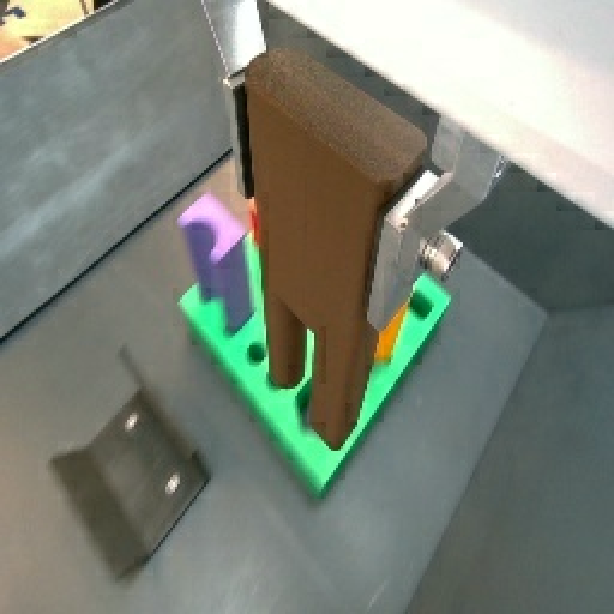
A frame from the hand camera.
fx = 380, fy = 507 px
- Using depth, how far is the point at (178, 75) from the point at (20, 142)?
- My estimate is 228 millimetres.
- Looking at this photo, what's the depth of the point at (178, 75)?
- Maybe 577 millimetres.
- depth of the point at (372, 548)
- Somewhere near 380 millimetres.
- how far away is the point at (159, 113) from the point at (608, 380)
- They're about 622 millimetres apart.
